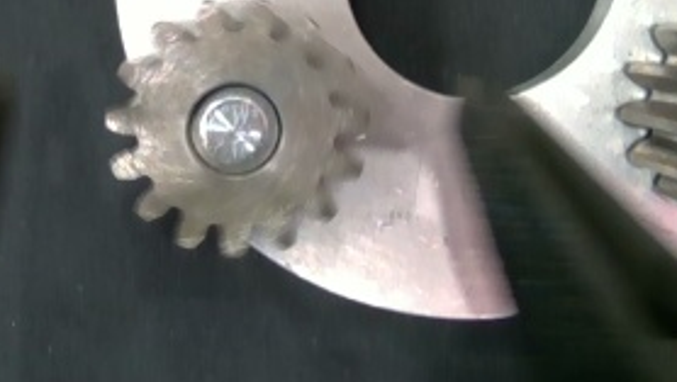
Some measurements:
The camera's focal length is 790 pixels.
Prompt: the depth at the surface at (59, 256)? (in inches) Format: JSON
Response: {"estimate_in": 6.4}

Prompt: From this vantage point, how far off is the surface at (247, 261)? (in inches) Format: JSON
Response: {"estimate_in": 6.7}

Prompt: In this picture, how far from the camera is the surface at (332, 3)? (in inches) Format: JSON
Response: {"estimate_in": 6.1}

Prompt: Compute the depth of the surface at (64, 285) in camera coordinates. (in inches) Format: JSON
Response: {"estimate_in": 6.5}

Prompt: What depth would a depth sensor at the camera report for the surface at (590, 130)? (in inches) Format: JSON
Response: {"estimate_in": 6.5}

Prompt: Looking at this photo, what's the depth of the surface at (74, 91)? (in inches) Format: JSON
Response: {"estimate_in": 6.1}

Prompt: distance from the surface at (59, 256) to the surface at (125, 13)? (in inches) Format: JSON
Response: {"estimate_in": 2.1}

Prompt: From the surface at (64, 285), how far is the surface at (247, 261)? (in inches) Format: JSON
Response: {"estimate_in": 1.6}

